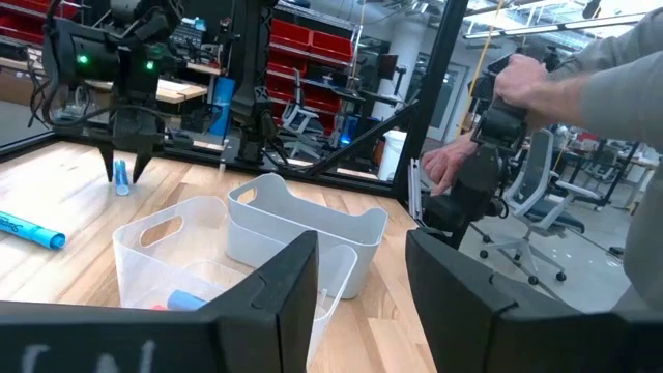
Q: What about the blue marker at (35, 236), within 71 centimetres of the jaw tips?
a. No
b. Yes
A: b
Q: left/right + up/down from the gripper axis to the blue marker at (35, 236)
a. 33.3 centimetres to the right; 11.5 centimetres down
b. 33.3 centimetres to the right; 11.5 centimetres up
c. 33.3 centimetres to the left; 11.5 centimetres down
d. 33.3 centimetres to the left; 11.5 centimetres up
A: c
